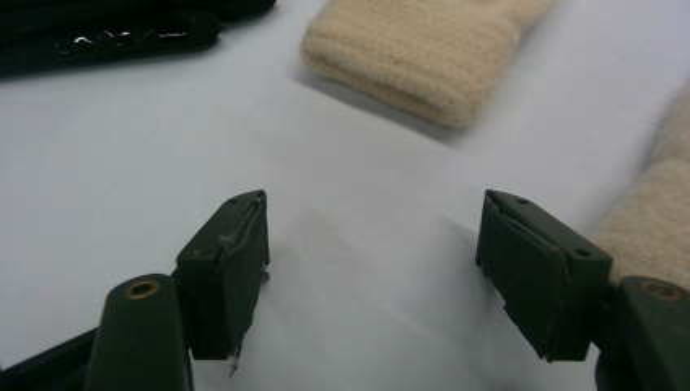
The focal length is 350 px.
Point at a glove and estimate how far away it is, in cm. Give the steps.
Location: (420, 52)
Opposite edges: (306, 62), (508, 62)
Size in the image = 508 - 306 = 202 px
Real size ~ 7.5 cm
Distance from the camera = focal length * real size / size in the image = 350 * 7.5 / 202 = 13.0 cm
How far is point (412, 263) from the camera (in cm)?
10.6
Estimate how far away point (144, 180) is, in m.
0.122
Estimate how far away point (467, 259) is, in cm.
10.7
